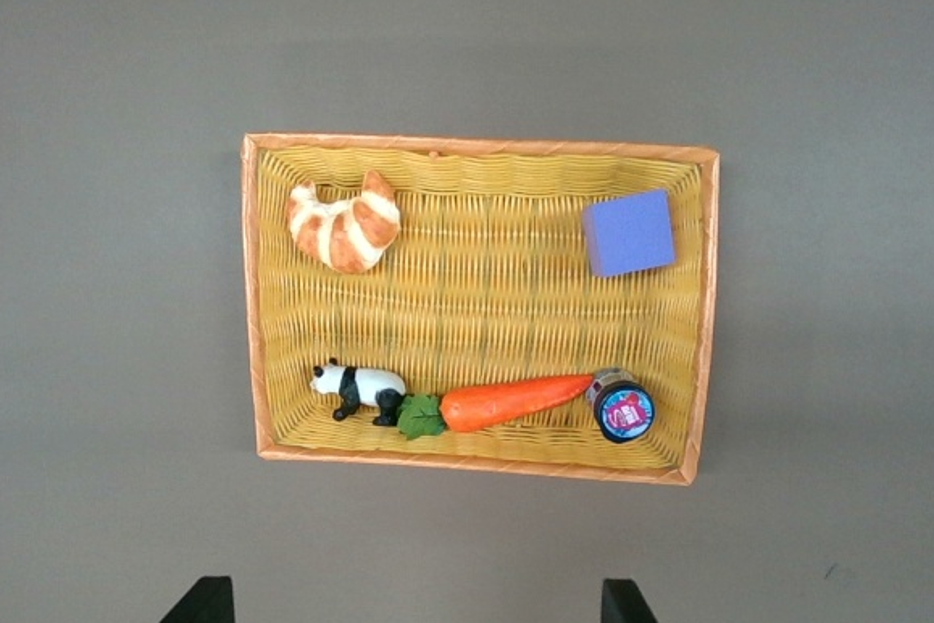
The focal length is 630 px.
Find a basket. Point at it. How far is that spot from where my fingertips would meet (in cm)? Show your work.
Where the fingertips would meet: pixel (417, 616), depth ≈ 16.4 cm
Basket: pixel (486, 292), depth ≈ 58.9 cm
Forward = object depth - fingertip depth = 58.9 - 16.4 = 42.5 cm
Right of the fingertips ≈ 3.8 cm
Down from the fingertips ≈ -14.4 cm
Distance = √(forward² + right² + down²) = √(42.5² + 3.8² + (-14.4)²) = 45.0 cm
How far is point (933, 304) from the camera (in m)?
0.566
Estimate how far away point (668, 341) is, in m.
0.558
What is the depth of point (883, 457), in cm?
59.3
